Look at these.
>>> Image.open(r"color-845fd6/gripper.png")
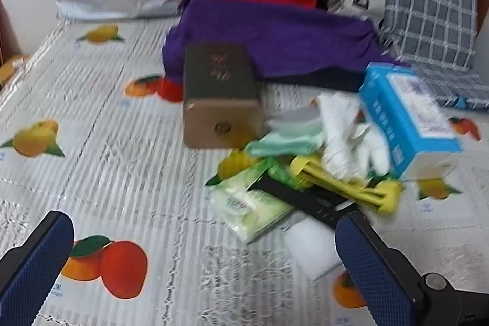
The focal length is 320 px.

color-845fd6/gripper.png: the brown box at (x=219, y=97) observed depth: 310 mm.
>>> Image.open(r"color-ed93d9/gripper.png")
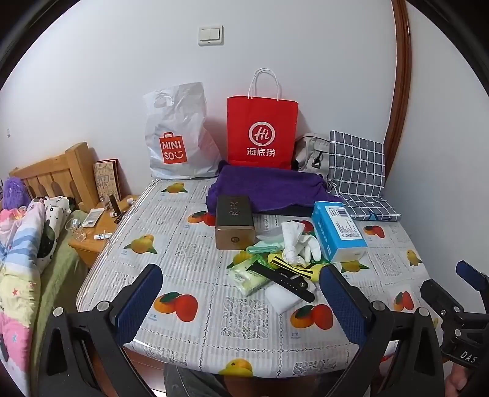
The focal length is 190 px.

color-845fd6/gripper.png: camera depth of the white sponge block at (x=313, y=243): 238 mm.
